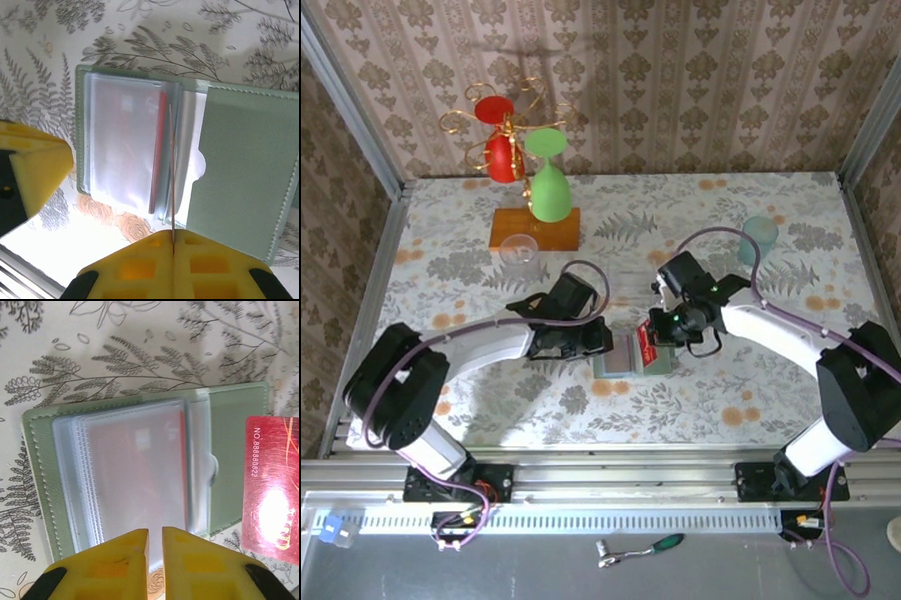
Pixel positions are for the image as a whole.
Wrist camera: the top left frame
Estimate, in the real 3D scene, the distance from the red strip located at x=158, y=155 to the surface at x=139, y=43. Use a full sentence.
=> The distance from the red strip located at x=158, y=155 to the surface at x=139, y=43 is 0.074 m.
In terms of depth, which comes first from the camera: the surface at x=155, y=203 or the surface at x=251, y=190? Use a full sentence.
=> Of the surface at x=155, y=203 and the surface at x=251, y=190, nearest the camera position is the surface at x=251, y=190.
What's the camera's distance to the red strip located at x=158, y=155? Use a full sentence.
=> From the lens, the red strip located at x=158, y=155 is about 0.158 m away.
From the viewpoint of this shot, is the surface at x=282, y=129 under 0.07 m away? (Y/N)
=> N
